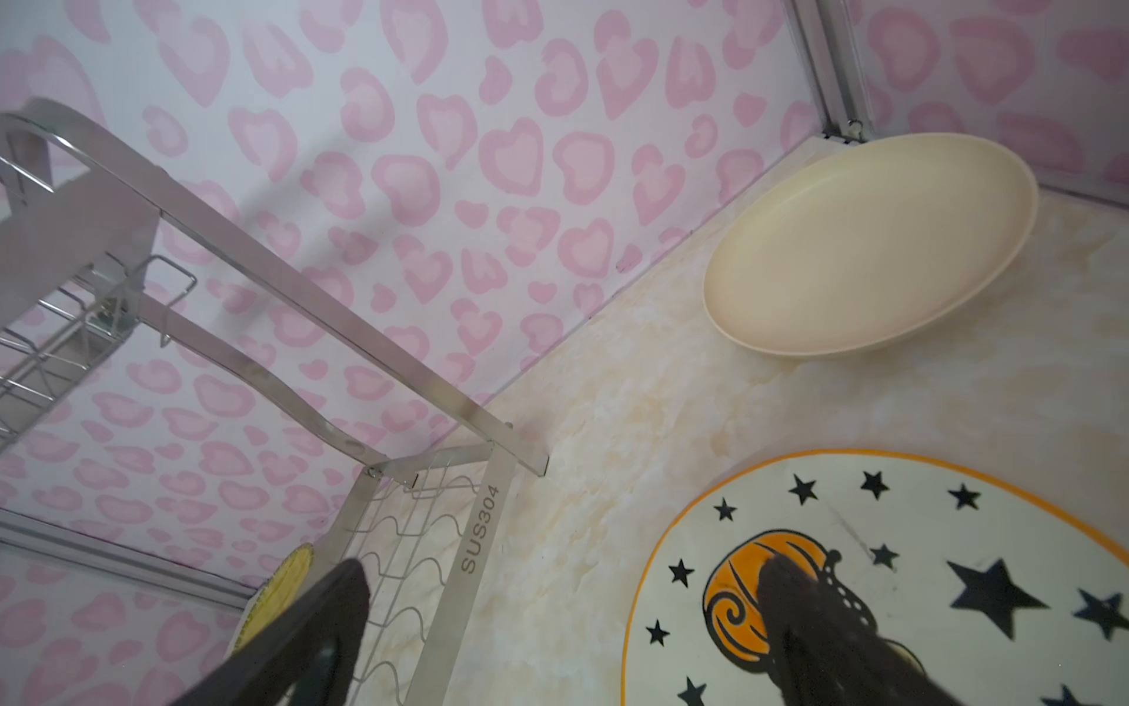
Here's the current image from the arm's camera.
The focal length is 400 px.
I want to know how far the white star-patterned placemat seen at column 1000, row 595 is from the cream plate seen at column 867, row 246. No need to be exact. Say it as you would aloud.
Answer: Twenty-three centimetres.
